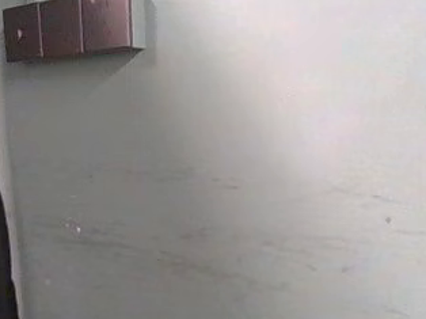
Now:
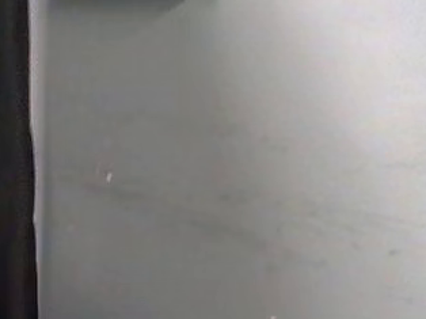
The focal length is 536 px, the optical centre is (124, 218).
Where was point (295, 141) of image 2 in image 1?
[242, 178]
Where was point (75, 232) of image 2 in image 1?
[53, 285]
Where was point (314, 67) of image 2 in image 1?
[249, 111]
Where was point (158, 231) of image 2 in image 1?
[130, 274]
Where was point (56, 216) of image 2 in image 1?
[33, 271]
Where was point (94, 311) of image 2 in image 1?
out of view
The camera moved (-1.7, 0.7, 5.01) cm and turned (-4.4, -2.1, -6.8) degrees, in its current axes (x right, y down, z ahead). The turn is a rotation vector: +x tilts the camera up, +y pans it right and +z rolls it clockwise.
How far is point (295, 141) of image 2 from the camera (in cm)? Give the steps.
Match in image 1: (242, 178)
Lens distortion: small
With the camera's turn undone = (242, 178) rotated by (4.4, 2.1, 6.8) degrees = (270, 152)
Shift in x = 270 - 295 = -25 px
Pixels from centre = 270 - 124 = 146 px
Depth = (focal length · move right - pixels from centre · move ahead) / shift = (536 · (-1.7) - 146 · 5.01) / (-25) = (-911.2 - 731.46) / (-25) = -1642.66 / (-25) = 65.7 cm
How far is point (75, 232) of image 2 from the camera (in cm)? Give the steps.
Match in image 1: (53, 285)
Lens distortion: small
With the camera's turn undone = (53, 285) rotated by (4.4, 2.1, 6.8) degrees = (68, 236)
Shift in x = 68 - 75 = -7 px, too small to triangulate
Depth by eye ≈ 94.3 cm
